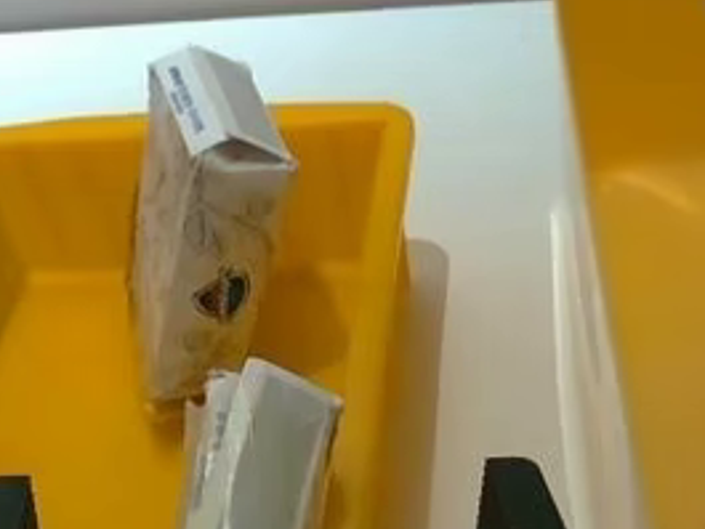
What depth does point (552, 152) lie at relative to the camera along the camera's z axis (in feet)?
1.520

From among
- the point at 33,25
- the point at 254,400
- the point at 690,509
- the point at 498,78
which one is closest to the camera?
the point at 254,400

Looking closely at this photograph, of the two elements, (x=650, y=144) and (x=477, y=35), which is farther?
(x=477, y=35)

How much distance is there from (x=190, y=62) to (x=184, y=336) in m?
0.086

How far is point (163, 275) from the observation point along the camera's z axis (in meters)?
0.332

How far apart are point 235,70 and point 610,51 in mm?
149

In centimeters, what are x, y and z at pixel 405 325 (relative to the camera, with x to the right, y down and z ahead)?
(1.9, 2.3, 39.6)

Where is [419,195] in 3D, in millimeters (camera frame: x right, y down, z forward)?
(27, -29, 452)

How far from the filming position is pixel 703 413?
355 mm

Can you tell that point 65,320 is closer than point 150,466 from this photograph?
No

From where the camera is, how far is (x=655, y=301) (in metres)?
0.391

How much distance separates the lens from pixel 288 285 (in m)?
0.404

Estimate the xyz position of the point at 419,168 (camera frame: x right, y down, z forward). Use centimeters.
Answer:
(2.7, -4.1, 46.4)

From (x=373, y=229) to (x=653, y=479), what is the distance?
118 millimetres

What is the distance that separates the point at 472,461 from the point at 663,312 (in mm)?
93

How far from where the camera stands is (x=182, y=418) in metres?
0.367

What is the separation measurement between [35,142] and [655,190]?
9.46 inches

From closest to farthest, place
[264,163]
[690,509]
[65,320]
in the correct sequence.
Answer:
[264,163]
[690,509]
[65,320]

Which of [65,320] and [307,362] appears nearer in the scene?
[307,362]

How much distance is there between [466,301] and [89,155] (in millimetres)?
151

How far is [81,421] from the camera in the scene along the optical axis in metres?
0.372

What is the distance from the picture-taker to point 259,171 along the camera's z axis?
11.81 inches

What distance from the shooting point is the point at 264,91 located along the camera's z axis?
52.0 cm
